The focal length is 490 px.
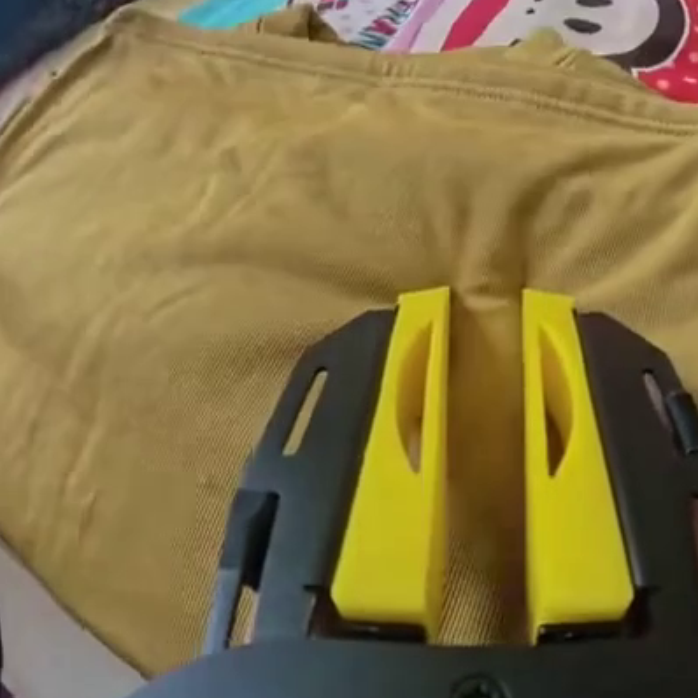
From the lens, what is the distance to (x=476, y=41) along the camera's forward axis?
0.283m

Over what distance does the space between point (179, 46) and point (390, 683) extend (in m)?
0.388

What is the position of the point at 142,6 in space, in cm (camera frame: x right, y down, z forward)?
(-24.6, -35.6, 44.4)

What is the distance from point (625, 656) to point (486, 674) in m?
0.016

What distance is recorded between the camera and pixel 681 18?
0.774 ft

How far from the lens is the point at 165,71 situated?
30.2 centimetres

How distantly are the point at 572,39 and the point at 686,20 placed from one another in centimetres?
9.3

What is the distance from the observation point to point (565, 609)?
56 millimetres

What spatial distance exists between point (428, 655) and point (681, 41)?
0.357m

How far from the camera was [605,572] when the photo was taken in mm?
58

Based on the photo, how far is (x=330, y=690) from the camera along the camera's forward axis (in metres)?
0.049

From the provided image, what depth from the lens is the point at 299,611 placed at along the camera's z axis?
6.3 centimetres

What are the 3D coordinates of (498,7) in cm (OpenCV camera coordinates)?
(9.6, -24.8, 29.2)

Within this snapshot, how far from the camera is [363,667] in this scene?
0.050 m

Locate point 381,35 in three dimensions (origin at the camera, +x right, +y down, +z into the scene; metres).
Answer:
(0.013, -0.229, 0.320)

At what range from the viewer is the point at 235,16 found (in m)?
0.375
